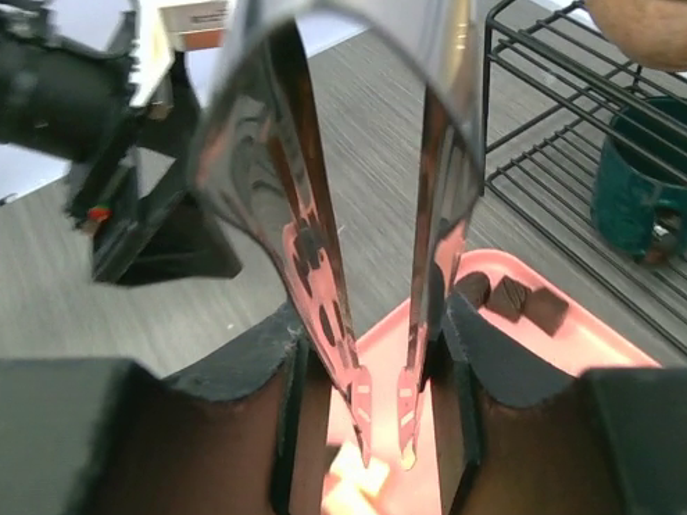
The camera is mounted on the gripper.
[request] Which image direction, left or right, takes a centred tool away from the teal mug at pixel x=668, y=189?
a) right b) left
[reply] b) left
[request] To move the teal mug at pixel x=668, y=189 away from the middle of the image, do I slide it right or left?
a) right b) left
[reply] a) right
